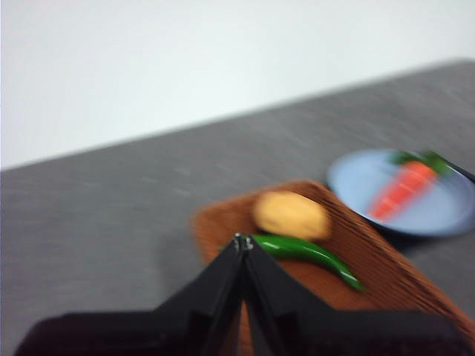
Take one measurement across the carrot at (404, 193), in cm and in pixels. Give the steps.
Physical size ≈ 4.1 cm
Endpoints: (390, 182), (412, 200)
Apparent size = √((412 - 390)² + (200 - 182)²) = 28 px
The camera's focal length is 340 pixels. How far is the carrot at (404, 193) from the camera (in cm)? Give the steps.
Distance = focal length · physical size / apparent size = 340 · 4.1 / 28 = 49.8 cm
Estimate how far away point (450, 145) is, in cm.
64.4
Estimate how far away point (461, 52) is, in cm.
104.5
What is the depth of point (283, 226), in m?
0.427
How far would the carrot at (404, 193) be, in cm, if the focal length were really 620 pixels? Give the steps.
Distance = focal length · physical size / apparent size = 620 · 4.1 / 28 = 90.8 cm
